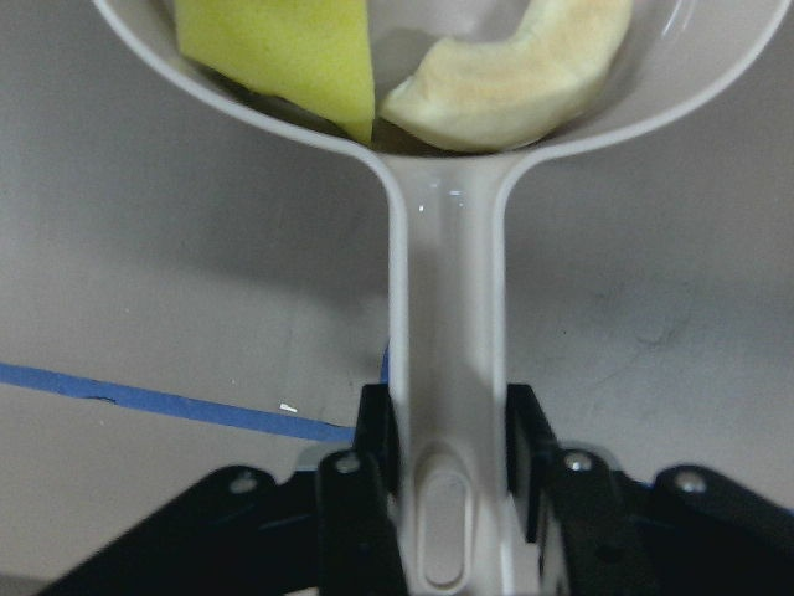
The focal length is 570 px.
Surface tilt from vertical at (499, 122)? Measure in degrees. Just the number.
63
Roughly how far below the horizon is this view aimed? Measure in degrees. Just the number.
85
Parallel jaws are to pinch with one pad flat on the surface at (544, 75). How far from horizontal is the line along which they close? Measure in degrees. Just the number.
82
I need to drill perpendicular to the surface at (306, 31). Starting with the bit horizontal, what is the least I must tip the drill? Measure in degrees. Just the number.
81
